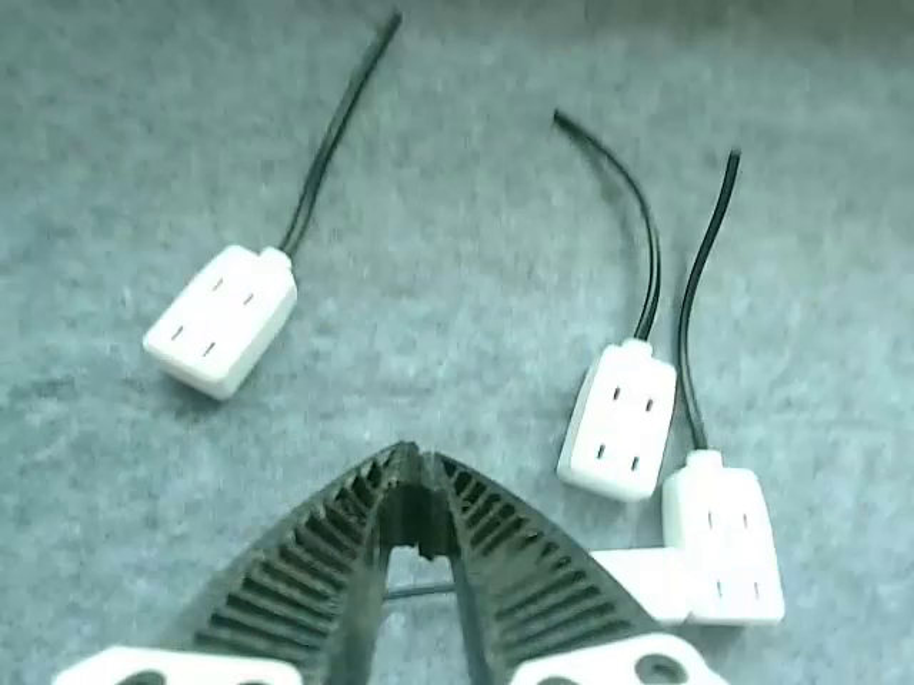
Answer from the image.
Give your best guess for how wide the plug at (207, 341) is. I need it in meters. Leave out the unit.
0.033
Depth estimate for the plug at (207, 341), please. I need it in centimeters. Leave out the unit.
21.0
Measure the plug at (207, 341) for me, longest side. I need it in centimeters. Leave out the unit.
5.7
